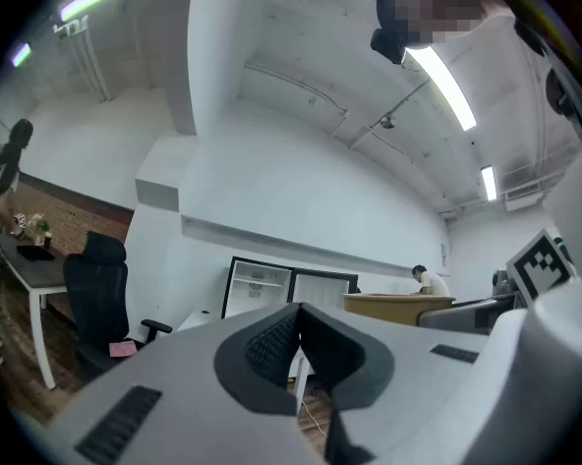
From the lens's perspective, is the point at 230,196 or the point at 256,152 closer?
the point at 230,196

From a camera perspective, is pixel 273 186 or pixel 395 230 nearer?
pixel 273 186

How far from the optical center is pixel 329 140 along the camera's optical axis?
1.844 metres

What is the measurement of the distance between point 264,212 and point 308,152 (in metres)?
0.951

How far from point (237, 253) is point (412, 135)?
2.577 meters

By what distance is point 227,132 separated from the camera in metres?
1.311

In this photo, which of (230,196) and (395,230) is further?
(395,230)

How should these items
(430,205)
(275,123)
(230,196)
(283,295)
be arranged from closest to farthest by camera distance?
1. (283,295)
2. (230,196)
3. (275,123)
4. (430,205)

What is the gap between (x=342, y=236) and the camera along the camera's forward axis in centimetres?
157.3

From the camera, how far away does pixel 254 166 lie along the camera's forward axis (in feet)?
4.423

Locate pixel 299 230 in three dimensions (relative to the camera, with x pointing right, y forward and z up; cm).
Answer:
(7.9, 139.2, 1.9)

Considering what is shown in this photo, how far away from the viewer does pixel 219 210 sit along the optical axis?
1.159 metres

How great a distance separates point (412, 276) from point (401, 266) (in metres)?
0.580

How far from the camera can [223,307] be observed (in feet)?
2.623

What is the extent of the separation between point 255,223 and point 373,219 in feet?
5.004

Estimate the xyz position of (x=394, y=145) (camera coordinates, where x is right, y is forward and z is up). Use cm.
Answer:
(148.1, 168.1, 126.4)

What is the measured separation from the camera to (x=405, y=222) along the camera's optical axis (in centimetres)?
215.3

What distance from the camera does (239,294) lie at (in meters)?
1.017

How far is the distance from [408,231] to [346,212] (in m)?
1.463

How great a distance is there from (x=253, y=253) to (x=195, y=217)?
586mm

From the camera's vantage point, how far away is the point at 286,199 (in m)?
1.408

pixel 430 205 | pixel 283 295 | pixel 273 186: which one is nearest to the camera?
pixel 283 295

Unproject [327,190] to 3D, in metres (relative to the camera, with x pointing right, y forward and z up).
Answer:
(0.420, 1.629, 0.485)
